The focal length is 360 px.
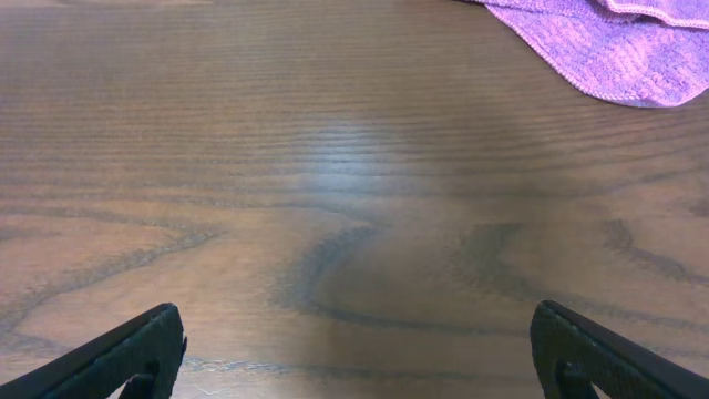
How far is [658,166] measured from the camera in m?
0.205

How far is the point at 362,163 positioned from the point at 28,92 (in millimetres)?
219

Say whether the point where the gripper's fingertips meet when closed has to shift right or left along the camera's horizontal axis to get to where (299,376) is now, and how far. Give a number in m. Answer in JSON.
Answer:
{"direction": "left", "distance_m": 0.023}

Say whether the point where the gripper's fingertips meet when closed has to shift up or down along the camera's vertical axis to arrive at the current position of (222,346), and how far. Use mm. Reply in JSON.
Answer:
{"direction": "down", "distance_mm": 34}

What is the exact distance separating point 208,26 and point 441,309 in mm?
240

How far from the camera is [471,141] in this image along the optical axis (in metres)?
0.212

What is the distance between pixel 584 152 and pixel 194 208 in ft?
0.737

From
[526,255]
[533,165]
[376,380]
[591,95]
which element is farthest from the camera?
[591,95]

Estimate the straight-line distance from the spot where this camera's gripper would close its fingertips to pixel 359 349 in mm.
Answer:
79

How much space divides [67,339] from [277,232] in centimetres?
10.9

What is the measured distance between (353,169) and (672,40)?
9.33 inches

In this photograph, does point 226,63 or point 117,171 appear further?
point 226,63

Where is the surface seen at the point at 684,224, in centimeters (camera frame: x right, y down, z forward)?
(17.8, 1.4, 19.1)

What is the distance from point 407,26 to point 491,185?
5.16 inches

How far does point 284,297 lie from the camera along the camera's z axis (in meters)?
0.175

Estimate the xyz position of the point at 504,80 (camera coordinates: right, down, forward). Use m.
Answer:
(0.099, -0.076, 0.231)

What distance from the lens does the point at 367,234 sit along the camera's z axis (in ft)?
0.619

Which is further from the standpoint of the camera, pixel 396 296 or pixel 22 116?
pixel 22 116

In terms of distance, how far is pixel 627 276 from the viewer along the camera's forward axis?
17.9cm

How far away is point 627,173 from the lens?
8.01 inches

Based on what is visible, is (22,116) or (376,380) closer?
(376,380)

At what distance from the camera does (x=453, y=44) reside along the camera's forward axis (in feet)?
0.801

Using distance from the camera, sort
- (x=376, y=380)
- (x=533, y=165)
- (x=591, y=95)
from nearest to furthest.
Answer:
(x=376, y=380), (x=533, y=165), (x=591, y=95)

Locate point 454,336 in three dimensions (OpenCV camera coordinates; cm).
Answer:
(4.9, 6.5, 16.8)

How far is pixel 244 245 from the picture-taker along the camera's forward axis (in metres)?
0.186

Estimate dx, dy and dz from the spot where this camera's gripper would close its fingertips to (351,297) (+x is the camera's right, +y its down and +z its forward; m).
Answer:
(0.000, 0.014, 0.081)

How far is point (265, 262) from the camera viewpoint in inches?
7.19
